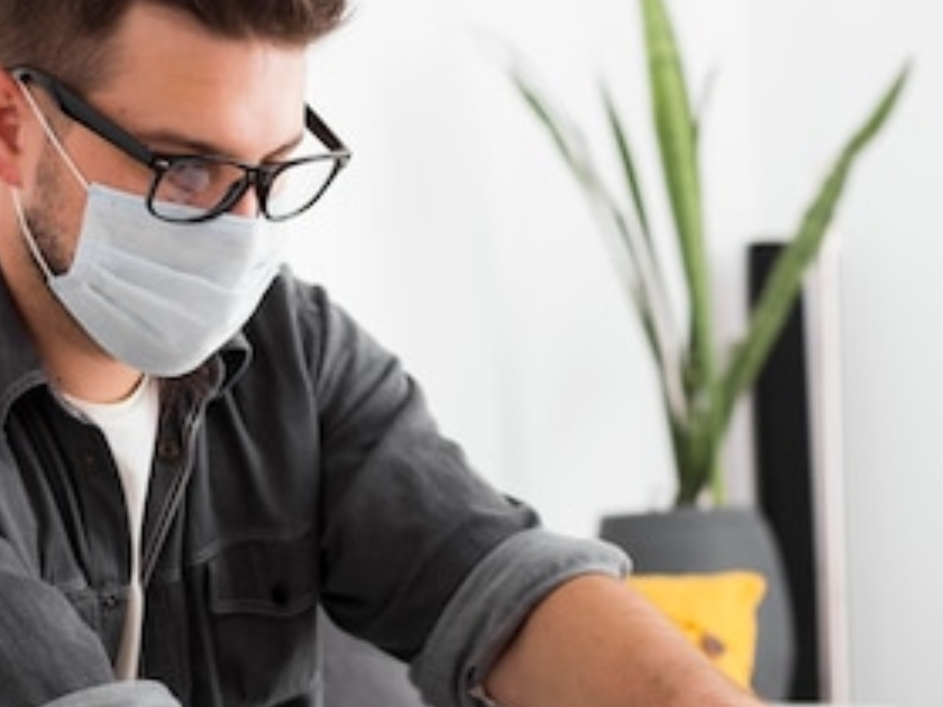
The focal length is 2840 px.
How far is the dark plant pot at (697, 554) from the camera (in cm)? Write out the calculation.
Edge pixels: (605, 515), (792, 696)
Real size ~ 33.9 cm
Apparent size = sqrt((792 - 605)**2 + (696 - 515)**2) = 260 px
Depth = focal length * real size / apparent size = 2840 * 33.9 / 260 = 370.3 cm
